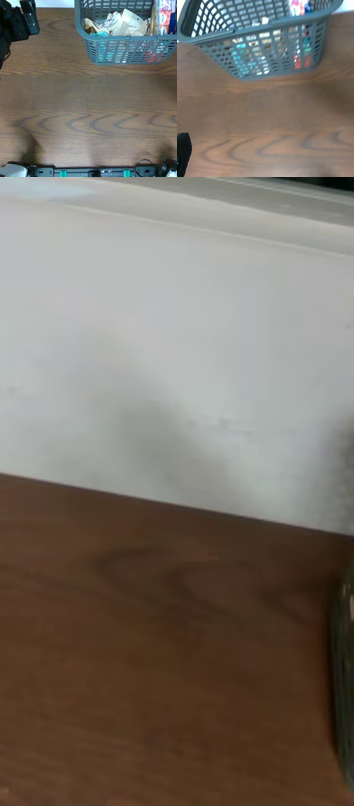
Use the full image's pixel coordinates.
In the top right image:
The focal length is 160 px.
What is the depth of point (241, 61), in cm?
52.0
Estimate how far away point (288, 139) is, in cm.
50.2
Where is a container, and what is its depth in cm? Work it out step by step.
Position in the image: (257, 34)
Endpoints: (178, 40), (324, 40)
Size in the image = 324 - 178 = 146 px
Actual size ≈ 39.1 cm
Depth = focal length × actual size / size in the image = 160 × 39.1 / 146 = 42.8 cm
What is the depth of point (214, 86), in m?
0.656
